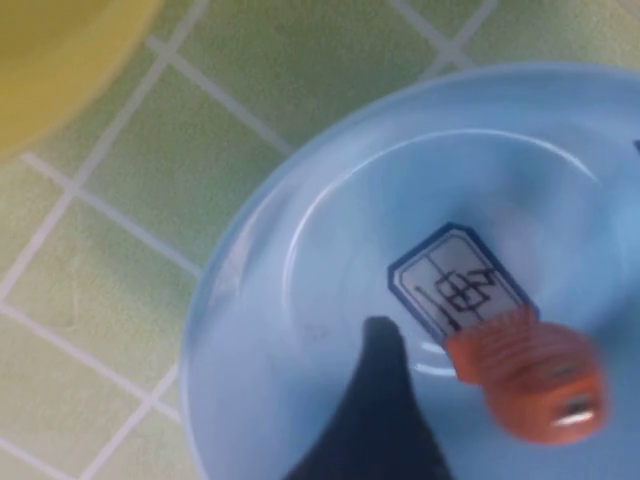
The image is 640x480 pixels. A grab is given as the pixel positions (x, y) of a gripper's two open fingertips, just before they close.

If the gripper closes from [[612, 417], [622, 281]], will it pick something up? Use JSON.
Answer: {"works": false, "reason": "slips"}

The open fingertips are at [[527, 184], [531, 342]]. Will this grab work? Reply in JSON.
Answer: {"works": false, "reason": "finger_hits_object"}

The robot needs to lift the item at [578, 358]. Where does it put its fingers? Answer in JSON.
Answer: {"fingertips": [[453, 442], [594, 261]]}

